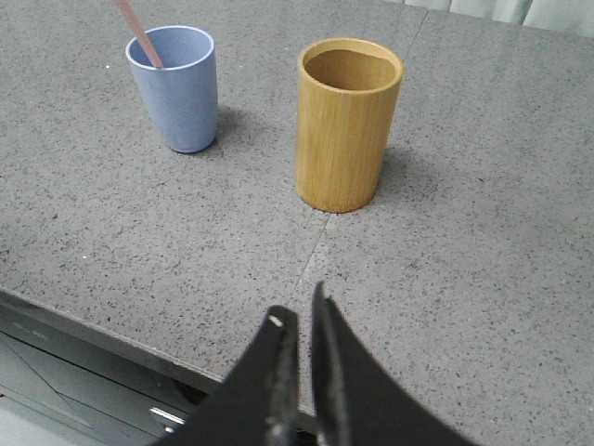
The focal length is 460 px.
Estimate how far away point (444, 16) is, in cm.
70.0
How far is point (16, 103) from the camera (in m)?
0.535
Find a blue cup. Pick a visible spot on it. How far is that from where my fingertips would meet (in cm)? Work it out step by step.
Where the fingertips would meet: pixel (305, 337), depth ≈ 11.7 cm
Blue cup: pixel (178, 92), depth ≈ 41.1 cm
Ahead = object depth − fingertip depth = 41.1 − 11.7 = 29.4 cm
Right of the fingertips ≈ -10.7 cm
Down from the fingertips ≈ -13.9 cm
Distance = √(ahead² + right² + down²) = √(29.4² + (-10.7)² + (-13.9)²) = 34.2 cm
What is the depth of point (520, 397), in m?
0.316
